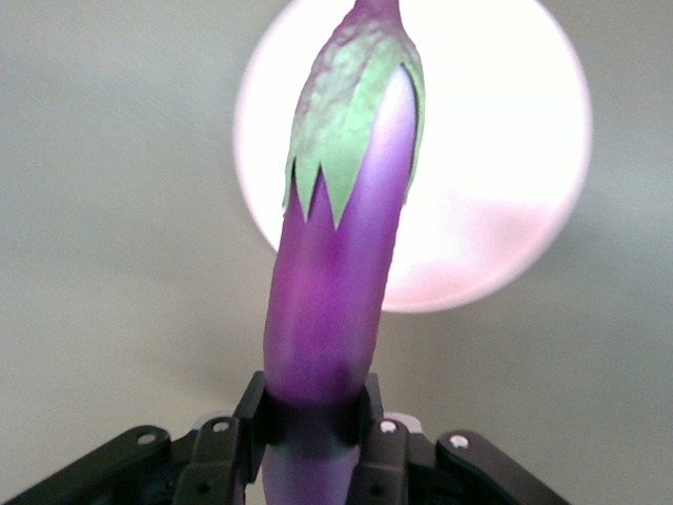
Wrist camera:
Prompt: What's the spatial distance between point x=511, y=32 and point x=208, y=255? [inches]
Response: 9.3

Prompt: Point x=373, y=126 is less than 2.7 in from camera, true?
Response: No.

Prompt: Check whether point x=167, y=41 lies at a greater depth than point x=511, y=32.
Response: Yes.

